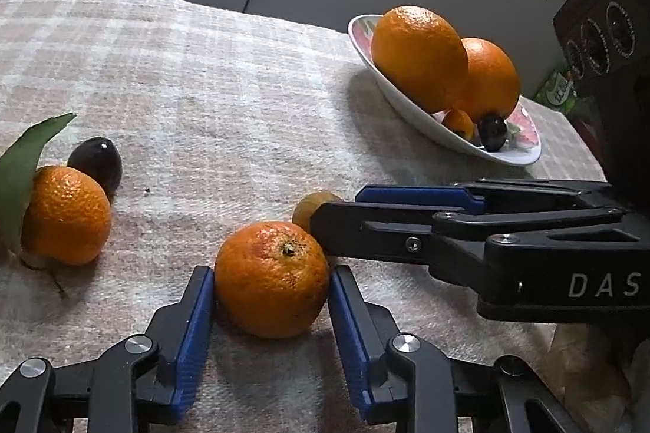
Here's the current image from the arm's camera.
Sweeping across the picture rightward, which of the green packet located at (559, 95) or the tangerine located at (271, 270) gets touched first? the tangerine
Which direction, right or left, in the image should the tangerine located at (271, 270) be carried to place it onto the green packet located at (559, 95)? right
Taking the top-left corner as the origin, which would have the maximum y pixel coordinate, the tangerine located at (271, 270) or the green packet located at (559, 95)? the tangerine
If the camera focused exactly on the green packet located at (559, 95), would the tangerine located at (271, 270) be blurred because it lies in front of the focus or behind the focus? in front of the focus
